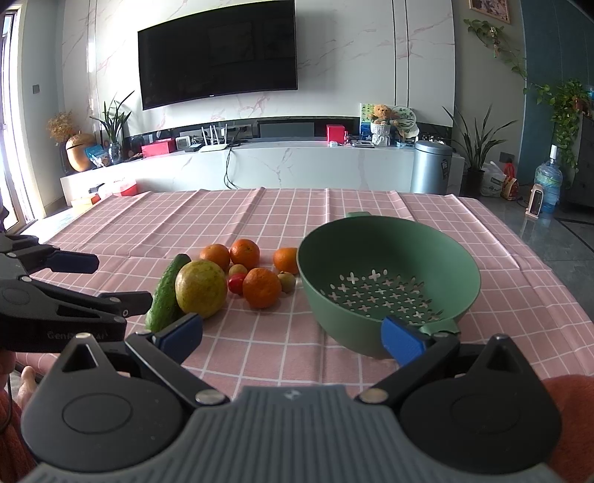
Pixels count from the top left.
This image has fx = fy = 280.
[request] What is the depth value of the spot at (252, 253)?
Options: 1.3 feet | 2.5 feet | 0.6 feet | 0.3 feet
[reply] 1.3 feet
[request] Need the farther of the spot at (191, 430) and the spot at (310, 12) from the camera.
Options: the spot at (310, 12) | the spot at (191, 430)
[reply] the spot at (310, 12)
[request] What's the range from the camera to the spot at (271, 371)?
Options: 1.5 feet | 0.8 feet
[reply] 0.8 feet
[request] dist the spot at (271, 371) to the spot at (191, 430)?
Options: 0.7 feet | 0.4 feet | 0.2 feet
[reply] 0.7 feet
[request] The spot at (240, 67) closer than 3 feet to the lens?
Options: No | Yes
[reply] No
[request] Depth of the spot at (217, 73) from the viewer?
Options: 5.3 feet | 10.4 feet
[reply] 5.3 feet
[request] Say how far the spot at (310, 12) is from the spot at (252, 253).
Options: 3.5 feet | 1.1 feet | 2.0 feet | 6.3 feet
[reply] 6.3 feet
